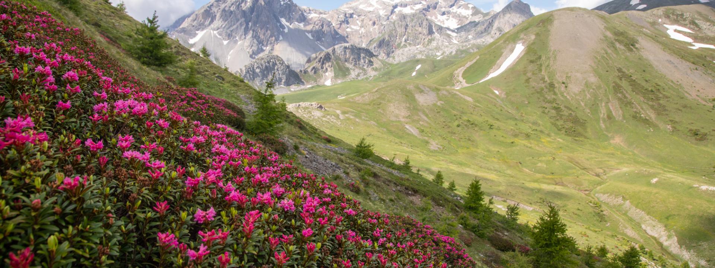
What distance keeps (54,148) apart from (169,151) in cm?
158

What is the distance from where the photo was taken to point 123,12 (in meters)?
47.8

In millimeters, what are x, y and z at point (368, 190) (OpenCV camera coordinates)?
(902, 4452, 20438)

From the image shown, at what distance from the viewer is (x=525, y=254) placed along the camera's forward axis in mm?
20312

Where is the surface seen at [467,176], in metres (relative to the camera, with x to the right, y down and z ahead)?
(26.56, 10.17, 61.88)

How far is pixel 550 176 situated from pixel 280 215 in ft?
313

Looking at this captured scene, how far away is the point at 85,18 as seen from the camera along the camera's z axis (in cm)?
2777

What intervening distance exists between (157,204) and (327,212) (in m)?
3.17

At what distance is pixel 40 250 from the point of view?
2.17 metres

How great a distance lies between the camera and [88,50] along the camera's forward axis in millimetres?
10062

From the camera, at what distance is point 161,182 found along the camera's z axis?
387 centimetres

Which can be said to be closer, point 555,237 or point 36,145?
point 36,145

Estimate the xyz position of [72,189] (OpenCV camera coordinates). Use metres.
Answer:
(-2.95, 0.57, 2.65)

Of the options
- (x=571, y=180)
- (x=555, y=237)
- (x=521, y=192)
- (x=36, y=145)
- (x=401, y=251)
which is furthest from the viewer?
(x=571, y=180)

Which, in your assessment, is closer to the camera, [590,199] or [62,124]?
[62,124]

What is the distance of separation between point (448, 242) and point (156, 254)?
1298cm

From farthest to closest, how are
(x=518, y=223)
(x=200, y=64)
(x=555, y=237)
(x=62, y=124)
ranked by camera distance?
(x=200, y=64) > (x=518, y=223) > (x=555, y=237) > (x=62, y=124)

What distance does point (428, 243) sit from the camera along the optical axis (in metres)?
11.0

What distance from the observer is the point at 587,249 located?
29016 mm

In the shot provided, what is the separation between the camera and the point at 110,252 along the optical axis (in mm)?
2594

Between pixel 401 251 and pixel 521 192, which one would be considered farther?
pixel 521 192

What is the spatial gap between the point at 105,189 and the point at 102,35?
33.0 metres

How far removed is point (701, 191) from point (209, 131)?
321 ft
